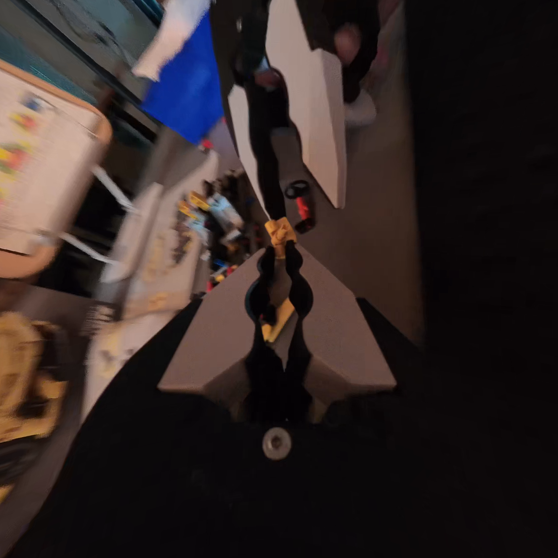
In camera coordinates, pixel column 16, row 231 has a depth of 35.6 centimeters.
Between pixel column 234, row 409 and pixel column 245, row 54, the more distant from the lens is pixel column 245, row 54.
The real-world distance between pixel column 16, row 231 and pixel column 245, row 54 is approximately 43.2 centimeters.
The straight-line distance between pixel column 417, row 142 and pixel column 234, row 409 is 18.1 centimeters.
Measured in 3D, the distance from pixel column 171, row 298 to pixel column 229, row 365 is 27.2 centimeters.
In camera coordinates, pixel column 229, row 365 has a depth of 6.9 centimeters.
